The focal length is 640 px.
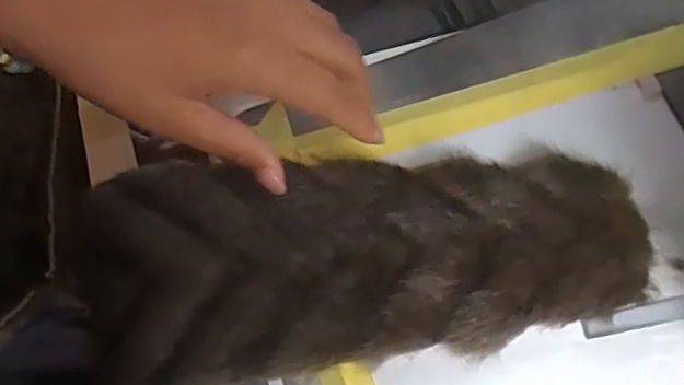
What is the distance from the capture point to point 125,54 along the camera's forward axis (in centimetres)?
23.2

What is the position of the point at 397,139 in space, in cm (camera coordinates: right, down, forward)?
(2.9, -2.8, 33.9)

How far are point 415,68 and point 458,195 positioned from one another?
8.5cm

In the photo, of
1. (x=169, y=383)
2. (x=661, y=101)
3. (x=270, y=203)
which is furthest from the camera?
(x=661, y=101)

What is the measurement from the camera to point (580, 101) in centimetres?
35.7

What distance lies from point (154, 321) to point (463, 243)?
0.487ft

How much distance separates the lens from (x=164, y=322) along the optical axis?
0.931ft

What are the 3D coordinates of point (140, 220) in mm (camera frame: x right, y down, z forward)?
(-98, 14, 302)

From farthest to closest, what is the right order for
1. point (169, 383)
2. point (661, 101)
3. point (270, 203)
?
1. point (661, 101)
2. point (270, 203)
3. point (169, 383)

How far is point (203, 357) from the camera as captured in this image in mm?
279

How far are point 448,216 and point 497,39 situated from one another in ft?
0.39

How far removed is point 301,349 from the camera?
0.28 m

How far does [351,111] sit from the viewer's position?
27.1cm

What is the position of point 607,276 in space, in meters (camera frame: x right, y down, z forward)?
(0.122, 0.039, 0.301)

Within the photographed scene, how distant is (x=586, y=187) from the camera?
1.049 feet

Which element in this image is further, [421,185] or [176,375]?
[421,185]

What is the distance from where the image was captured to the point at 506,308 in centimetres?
29.7

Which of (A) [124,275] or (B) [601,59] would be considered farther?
(B) [601,59]

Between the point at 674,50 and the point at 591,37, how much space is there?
45mm

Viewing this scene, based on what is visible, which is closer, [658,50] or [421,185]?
[421,185]

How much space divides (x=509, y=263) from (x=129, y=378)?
0.18 meters

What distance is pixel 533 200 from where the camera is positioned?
318 millimetres

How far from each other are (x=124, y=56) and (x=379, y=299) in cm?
15.3
